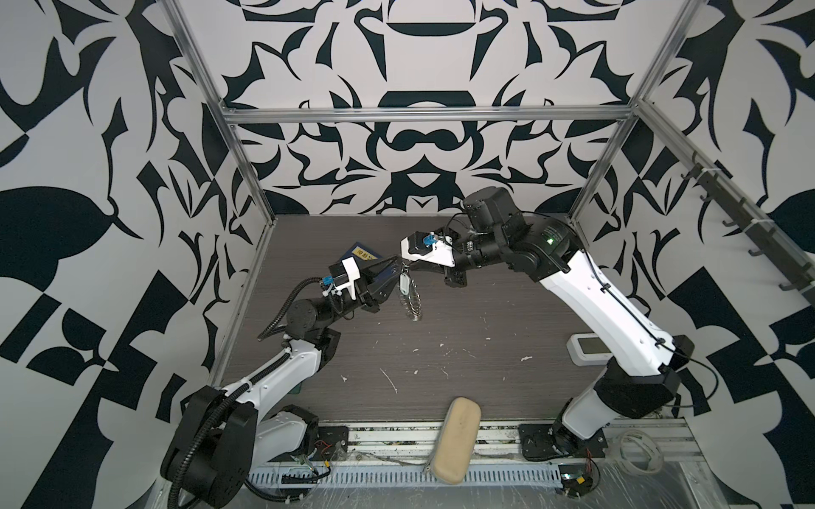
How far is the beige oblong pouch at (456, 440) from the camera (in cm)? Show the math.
Edge pixels: (437, 436), (475, 445)
Real span ≈ 8.7 cm
Span in the image = √((475 - 437)² + (445 - 436)²) = 39 px
Focal length ≈ 320 px
Distance from the camera = focal length × real span / span in the image = 320 × 8.7 / 39 = 71.4 cm
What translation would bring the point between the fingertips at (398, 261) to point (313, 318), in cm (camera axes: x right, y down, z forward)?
-14.4, 9.4, -8.0
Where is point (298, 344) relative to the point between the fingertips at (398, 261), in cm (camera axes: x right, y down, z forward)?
-18.5, 15.1, -3.6
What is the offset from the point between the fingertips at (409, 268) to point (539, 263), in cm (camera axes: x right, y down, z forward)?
17.5, -1.7, -18.2
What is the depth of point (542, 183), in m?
1.17
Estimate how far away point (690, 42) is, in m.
0.78
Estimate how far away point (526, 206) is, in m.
1.25
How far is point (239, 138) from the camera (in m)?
1.01
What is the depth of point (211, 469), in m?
0.41
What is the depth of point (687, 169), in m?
0.75
